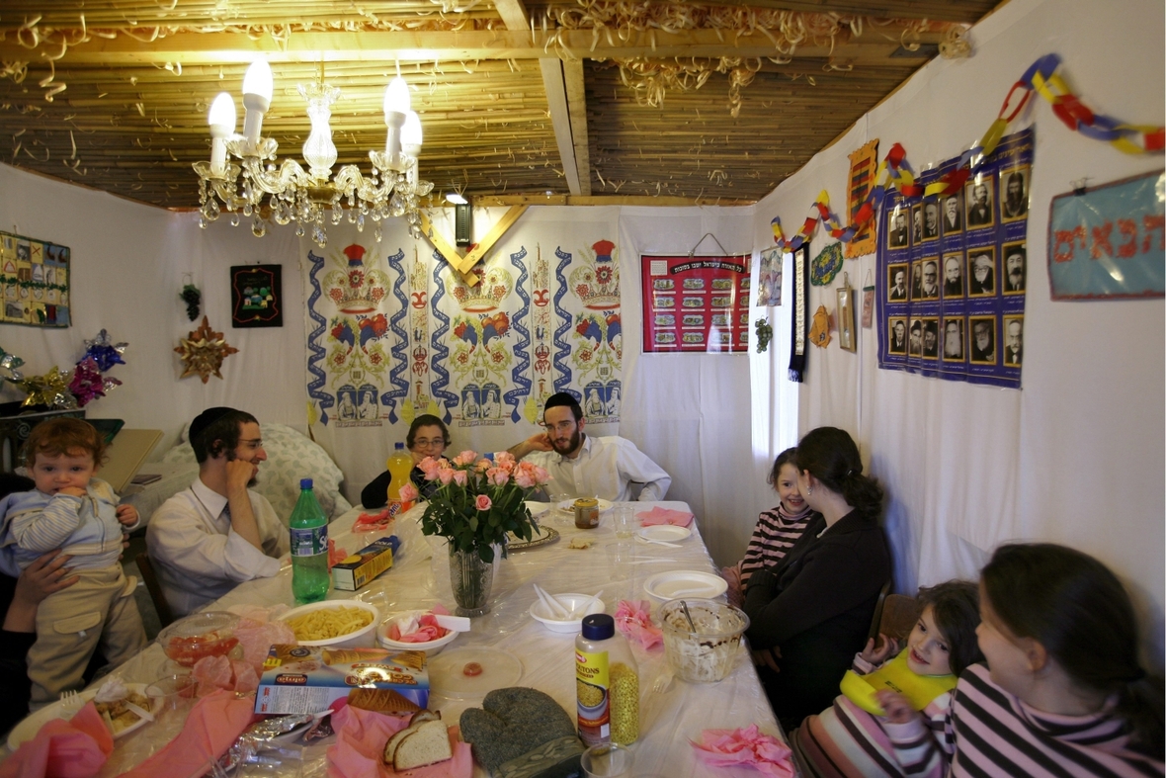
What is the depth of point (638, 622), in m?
1.780
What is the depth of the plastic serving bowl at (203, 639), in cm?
154.7
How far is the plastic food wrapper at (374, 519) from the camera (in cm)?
284.6
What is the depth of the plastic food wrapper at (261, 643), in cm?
156.4
